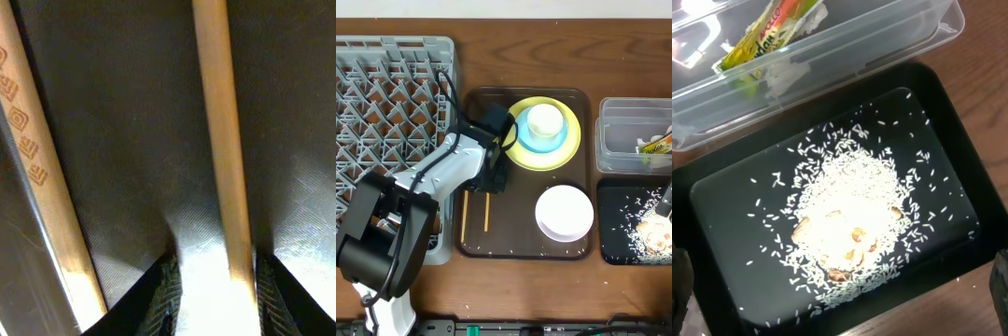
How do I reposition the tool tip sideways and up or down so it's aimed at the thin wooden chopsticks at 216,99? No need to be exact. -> Go 2 mm to the right and 52 mm up.
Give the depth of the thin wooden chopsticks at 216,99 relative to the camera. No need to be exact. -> Approximately 74 mm.
